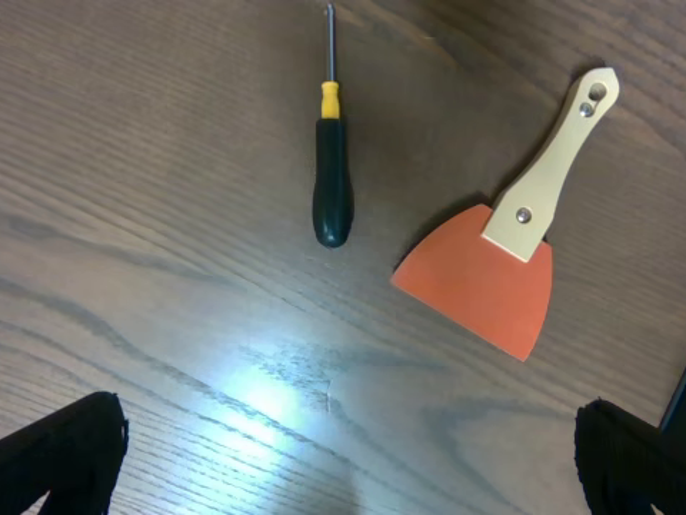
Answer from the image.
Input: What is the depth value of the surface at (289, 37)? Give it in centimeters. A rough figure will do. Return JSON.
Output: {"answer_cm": 29}
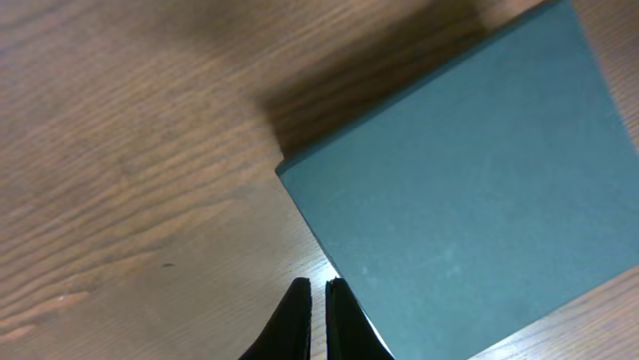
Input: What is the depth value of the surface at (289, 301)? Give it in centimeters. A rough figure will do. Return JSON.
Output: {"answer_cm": 8}
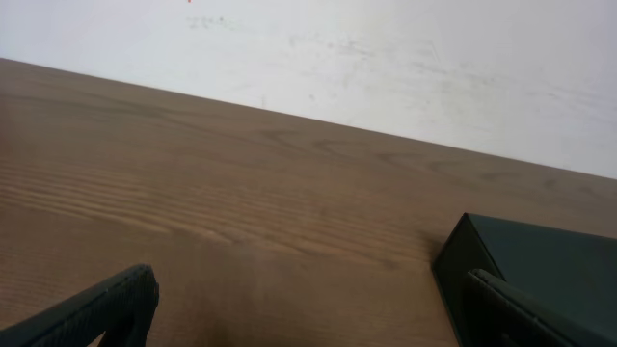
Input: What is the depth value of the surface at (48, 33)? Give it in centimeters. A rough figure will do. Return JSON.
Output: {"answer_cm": 53}
